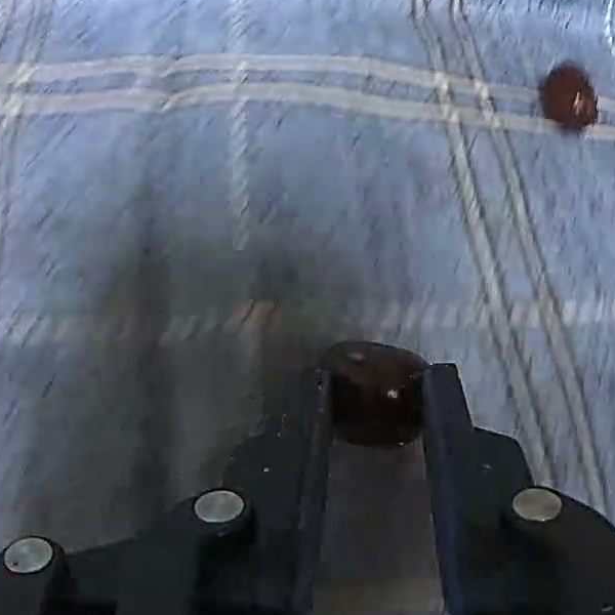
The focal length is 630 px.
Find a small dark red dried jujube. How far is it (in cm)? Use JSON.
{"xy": [375, 391], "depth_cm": 12.2}
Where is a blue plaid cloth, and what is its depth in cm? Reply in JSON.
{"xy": [198, 185], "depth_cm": 16.6}
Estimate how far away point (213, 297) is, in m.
0.150
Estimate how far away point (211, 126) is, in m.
0.178
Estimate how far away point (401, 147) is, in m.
0.191
